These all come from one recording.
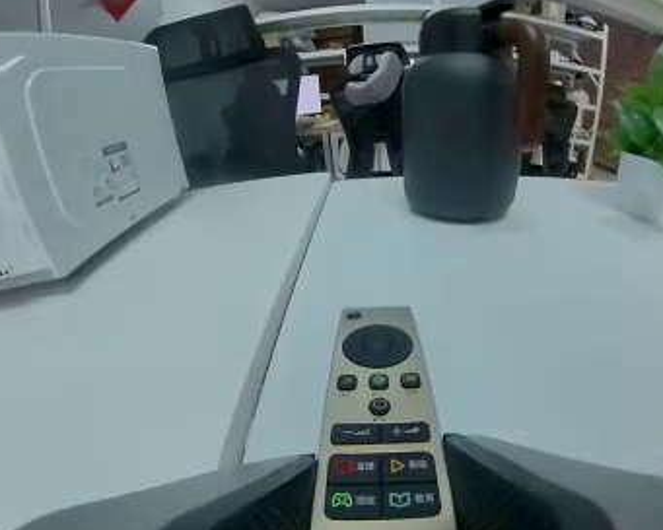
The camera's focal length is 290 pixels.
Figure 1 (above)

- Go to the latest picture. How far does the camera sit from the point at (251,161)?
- 83.5 centimeters
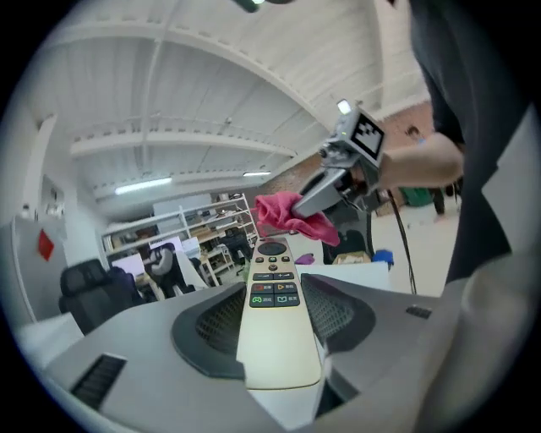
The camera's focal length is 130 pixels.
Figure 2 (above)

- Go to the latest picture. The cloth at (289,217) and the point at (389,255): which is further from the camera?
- the point at (389,255)
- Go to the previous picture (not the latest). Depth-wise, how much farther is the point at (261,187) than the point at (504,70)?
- 27.2 centimeters
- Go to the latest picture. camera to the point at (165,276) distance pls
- 108.9 centimeters
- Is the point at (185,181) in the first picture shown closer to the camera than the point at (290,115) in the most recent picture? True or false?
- true
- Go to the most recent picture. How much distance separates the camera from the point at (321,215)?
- 19.2 centimeters
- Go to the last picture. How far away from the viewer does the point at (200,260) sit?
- 194.8 centimeters
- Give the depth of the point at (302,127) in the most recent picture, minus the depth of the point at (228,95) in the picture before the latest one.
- 217.2 centimeters
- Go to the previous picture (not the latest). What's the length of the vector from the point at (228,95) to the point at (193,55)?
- 17.3 centimeters
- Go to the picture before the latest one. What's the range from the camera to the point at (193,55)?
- 75.7 centimeters
